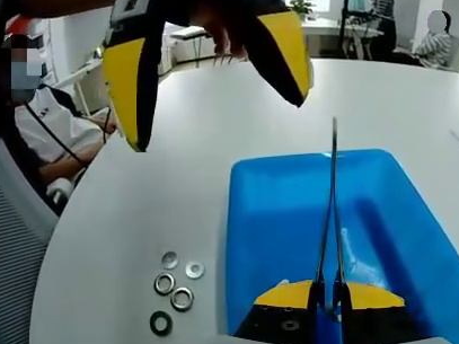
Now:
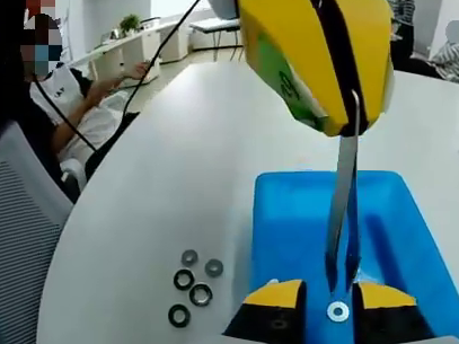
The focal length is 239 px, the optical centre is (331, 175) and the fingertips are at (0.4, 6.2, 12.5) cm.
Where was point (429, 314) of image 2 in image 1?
[438, 300]
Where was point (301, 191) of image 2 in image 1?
[283, 177]
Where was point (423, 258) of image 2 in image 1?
[425, 239]
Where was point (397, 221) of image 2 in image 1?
[391, 202]
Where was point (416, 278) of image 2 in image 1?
[419, 261]
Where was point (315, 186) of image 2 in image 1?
[297, 171]
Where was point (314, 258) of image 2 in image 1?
[303, 251]
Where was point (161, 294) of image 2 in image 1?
[142, 302]
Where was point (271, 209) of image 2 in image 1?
[251, 199]
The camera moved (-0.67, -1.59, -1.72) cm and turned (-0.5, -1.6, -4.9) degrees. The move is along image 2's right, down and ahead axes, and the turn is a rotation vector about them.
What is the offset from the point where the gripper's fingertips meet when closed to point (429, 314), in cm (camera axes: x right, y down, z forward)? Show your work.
Same point in image 1: (438, 300)
Lens distortion: too large to triangulate
Depth ≈ 13.7 cm
Right of the camera ≈ 6.9 cm
Down from the camera ≈ 9.8 cm
From the fingertips = (right, down, depth) - fingertips = (6.9, 9.8, 13.7) - (0.4, 6.2, 12.5) = (6.5, 3.6, 1.2) cm
Between the fingers? no
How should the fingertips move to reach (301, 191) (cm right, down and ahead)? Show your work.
Same point in image 1: (283, 177)
Lens distortion: small
Without the rotation = (283, 177) rotated by (0.5, 1.6, 4.9) degrees = (290, 171)
Shift in y = 171 - 191 = -20 px
Pixels from centre = 171 - 175 = -4 px
Depth = (focal length × move down - pixels from centre × move ahead) / shift = (239 × (-1.59) - (-4) × (-1.72)) / (-20) = (-380.01 - 6.88) / (-20) = -386.89 / (-20) = 19.3 cm
Right of the camera = (x - centre x) × depth / focal length = (301 - 331) × 19.3 / 239 = -2.4 cm
Down from the camera = (y - centre y) × depth / focal length = (191 - 175) × 19.3 / 239 = 1.3 cm
From the fingertips = (right, down, depth) - fingertips = (-2.4, 1.3, 19.3) - (0.4, 6.2, 12.5) = (-2.8, -4.9, 6.8) cm
Between the fingers? no
